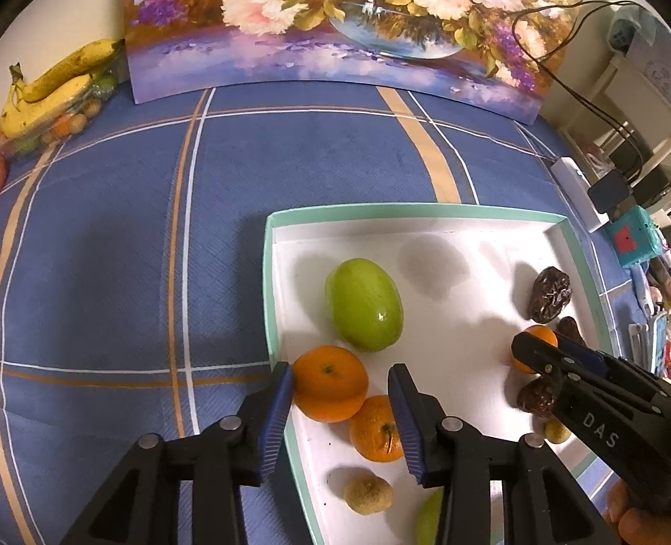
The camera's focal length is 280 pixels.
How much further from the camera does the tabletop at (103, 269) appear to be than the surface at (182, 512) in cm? The tabletop at (103, 269) is 4.9 centimetres farther back.
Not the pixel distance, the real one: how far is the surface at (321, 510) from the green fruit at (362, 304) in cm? roughly 11.9 centimetres
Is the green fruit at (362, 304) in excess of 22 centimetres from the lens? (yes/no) No.
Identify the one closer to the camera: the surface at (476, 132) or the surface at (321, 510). Should be the surface at (321, 510).
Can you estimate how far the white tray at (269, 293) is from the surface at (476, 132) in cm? Best guess: 31.8 centimetres.
